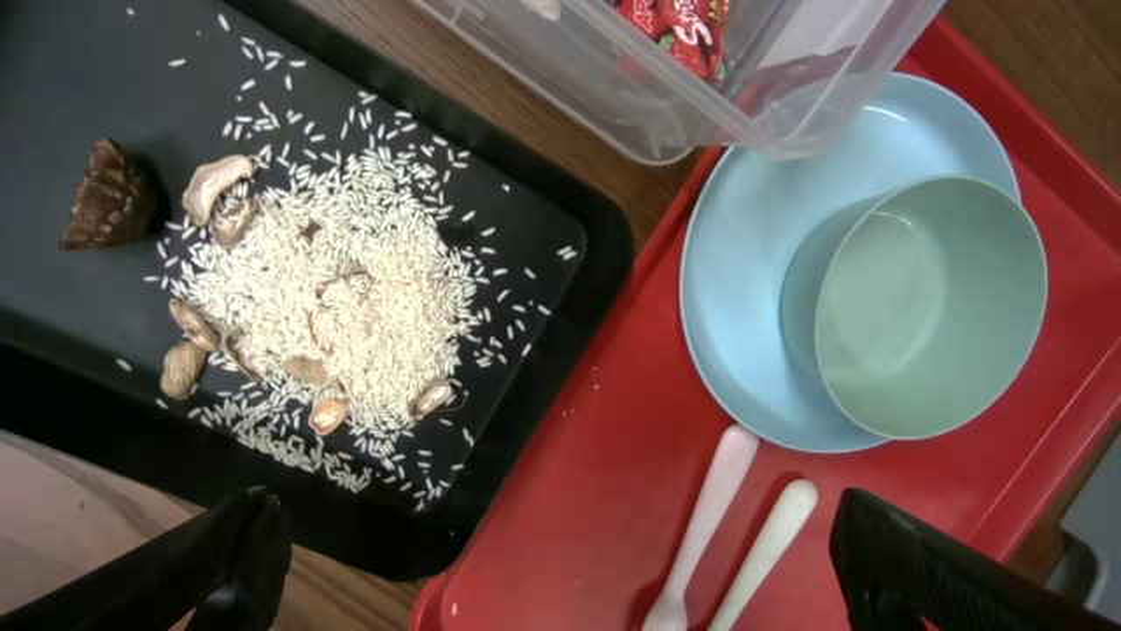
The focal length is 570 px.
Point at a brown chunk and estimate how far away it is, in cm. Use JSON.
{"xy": [111, 193], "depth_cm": 20.7}
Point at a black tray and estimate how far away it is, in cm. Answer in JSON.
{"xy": [526, 228], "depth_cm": 26.1}
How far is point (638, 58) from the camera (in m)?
0.159
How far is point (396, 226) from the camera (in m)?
0.249
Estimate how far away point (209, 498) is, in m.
0.231
